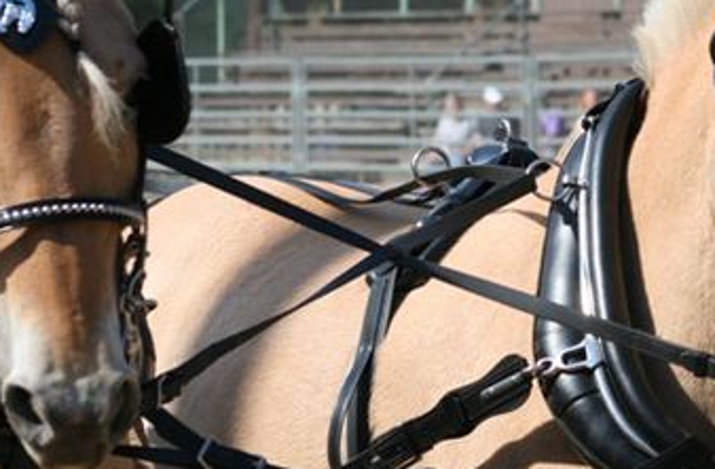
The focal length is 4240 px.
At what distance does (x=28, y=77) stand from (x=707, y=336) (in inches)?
69.1

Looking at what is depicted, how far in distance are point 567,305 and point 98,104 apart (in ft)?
5.69

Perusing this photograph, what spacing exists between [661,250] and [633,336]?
270 millimetres

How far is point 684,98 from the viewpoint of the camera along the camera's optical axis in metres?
7.44

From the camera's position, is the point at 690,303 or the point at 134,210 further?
the point at 690,303

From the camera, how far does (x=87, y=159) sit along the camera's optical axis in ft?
19.4

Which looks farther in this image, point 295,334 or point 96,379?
point 295,334

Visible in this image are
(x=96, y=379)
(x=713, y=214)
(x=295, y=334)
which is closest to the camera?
(x=96, y=379)

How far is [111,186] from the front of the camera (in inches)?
235

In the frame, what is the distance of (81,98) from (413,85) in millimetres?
41298

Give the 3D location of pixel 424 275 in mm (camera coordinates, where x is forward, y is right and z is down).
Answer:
(8079, 127, 79)

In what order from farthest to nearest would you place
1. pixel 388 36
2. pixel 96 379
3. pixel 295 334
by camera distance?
pixel 388 36, pixel 295 334, pixel 96 379

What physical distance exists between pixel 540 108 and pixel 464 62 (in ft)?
14.3

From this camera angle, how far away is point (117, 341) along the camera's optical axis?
5815 mm

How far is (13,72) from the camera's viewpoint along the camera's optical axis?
5.93 meters

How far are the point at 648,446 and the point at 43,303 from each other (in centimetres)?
165

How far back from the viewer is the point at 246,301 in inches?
356

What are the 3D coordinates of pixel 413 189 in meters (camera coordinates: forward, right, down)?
(9.45, 0.13, -0.10)

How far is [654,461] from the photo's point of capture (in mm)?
7071

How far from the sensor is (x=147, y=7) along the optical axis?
29.6ft

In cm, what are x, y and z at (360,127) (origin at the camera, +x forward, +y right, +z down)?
(4637, 3, -117)

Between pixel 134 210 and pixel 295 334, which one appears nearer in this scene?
pixel 134 210

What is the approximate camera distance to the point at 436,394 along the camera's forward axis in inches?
308
